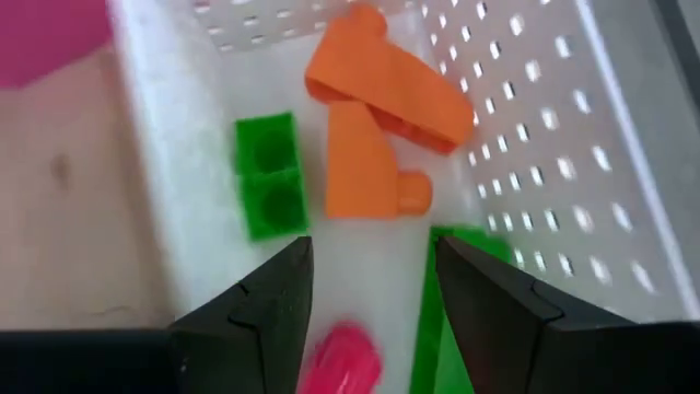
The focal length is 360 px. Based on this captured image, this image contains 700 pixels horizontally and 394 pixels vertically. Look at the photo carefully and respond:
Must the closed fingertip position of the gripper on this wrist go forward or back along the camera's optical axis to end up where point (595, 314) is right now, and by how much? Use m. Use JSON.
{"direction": "back", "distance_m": 0.049}

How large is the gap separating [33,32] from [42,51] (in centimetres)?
1.7

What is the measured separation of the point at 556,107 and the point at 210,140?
0.461 feet

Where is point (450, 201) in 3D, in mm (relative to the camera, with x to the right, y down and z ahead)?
(63, 4, 222)

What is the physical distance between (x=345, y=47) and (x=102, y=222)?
0.597 ft

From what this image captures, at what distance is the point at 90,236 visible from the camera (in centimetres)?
21.8

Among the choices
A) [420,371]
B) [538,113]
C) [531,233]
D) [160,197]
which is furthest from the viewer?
[420,371]

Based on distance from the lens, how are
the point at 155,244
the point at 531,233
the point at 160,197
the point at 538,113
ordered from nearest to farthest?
the point at 160,197, the point at 538,113, the point at 531,233, the point at 155,244

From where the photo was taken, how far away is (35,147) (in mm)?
223

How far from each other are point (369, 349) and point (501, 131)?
0.437ft

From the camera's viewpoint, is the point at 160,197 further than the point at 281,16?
No

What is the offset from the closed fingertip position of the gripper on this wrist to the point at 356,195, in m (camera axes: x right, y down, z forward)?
(-0.007, -0.019, 0.080)

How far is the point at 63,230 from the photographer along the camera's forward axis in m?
0.218

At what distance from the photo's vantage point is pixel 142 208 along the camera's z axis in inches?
8.69

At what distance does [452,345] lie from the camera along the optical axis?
184mm

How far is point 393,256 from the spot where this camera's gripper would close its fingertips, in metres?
0.111

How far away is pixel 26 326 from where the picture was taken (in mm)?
211

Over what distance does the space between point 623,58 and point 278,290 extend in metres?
0.292

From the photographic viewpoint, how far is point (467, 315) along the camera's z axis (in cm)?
8.5

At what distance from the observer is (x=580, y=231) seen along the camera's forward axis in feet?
0.457

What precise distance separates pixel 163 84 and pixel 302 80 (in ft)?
0.403

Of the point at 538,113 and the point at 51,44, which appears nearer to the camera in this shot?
the point at 538,113

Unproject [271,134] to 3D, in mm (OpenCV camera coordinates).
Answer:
(-42, -34, 195)

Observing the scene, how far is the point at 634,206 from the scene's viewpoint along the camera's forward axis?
0.368 ft

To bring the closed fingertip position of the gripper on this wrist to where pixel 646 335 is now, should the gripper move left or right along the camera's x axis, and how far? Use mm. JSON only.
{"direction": "right", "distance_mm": 23}

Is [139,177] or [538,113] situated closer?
[538,113]

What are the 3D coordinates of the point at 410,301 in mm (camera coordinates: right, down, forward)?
(37, 64, 214)
